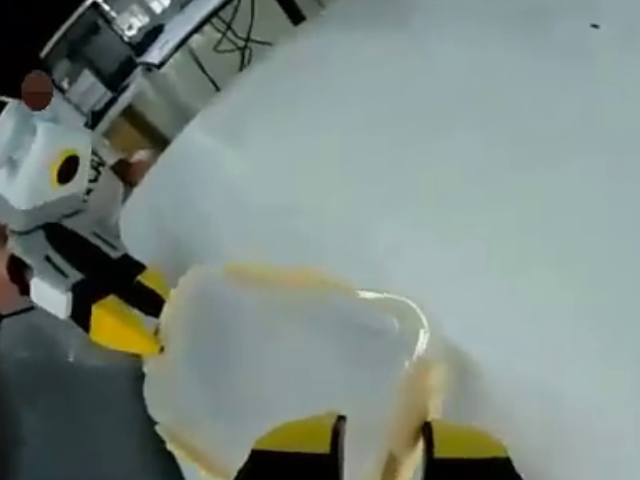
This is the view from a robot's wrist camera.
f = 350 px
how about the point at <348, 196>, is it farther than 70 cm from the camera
No.
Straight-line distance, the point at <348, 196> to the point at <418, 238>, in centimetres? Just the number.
7.7
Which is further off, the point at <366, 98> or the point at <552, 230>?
point at <366, 98>
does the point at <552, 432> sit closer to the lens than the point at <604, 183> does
Yes.
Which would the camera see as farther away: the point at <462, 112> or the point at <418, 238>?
point at <462, 112>
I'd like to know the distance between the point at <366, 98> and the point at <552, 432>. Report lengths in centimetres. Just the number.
33.3
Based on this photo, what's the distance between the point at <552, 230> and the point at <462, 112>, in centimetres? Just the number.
13.6
